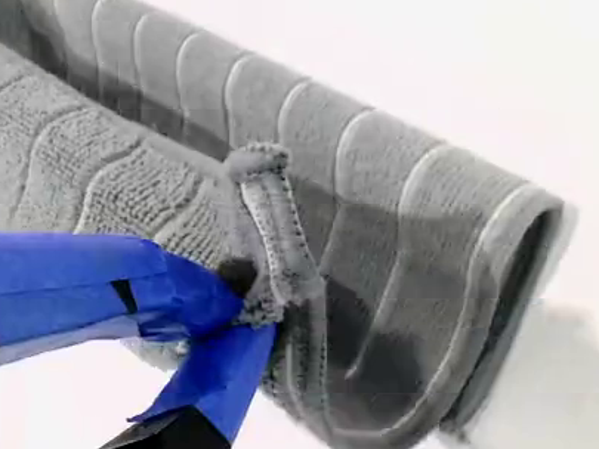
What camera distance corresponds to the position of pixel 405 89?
0.677 feet

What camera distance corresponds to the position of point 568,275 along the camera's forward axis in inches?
7.17

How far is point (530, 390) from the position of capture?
193 millimetres

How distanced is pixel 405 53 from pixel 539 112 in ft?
0.149

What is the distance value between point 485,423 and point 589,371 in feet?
0.122

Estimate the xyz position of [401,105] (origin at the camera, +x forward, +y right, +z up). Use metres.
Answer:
(0.208, 0.032, 0.037)

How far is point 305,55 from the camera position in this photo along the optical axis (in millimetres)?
228

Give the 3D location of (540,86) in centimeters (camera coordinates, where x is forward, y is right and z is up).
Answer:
(18.0, 6.5, 3.7)

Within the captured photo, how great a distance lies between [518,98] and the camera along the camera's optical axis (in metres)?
0.185

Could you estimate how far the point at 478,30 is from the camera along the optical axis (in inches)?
7.44

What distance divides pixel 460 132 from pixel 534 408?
84 mm

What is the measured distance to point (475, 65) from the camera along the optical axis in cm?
19.1

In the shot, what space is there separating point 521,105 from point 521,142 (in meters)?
0.010

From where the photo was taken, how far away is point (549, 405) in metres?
0.190

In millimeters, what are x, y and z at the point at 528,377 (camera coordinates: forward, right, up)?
(193, 67, -45)

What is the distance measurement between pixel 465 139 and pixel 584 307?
0.058 metres

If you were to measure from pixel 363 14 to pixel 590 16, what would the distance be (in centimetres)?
6.9

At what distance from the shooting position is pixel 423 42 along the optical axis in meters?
0.200
